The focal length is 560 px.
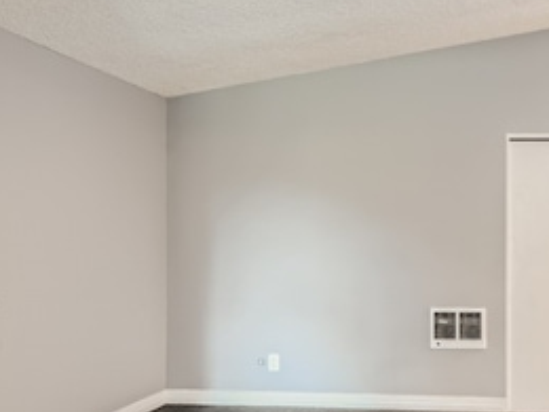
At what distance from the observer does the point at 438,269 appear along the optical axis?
4.03 metres

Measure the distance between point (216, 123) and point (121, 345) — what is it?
177 cm

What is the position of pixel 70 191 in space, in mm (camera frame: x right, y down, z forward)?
(-1165, -72, 3924)

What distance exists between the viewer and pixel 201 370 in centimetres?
462

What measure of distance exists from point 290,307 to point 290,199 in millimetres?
831

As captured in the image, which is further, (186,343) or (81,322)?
(186,343)

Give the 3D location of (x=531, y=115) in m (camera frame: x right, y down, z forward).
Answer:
(1.92, -0.69, 3.87)

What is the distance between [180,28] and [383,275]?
83.4 inches

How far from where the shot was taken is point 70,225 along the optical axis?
3919 millimetres

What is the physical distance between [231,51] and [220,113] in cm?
80

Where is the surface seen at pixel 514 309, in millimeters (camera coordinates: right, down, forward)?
(1793, 782, 3840)

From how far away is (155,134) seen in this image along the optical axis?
4729 mm

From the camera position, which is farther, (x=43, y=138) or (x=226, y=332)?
(x=226, y=332)

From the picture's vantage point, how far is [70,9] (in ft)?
10.9

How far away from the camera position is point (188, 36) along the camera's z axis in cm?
369

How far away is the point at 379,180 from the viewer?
4210 millimetres

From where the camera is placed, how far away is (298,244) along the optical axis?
4.39m

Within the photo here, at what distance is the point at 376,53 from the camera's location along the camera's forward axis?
13.6 ft

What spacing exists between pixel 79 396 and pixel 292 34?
8.67 ft

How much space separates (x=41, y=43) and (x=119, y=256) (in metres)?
1.42

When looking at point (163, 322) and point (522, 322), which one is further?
point (163, 322)
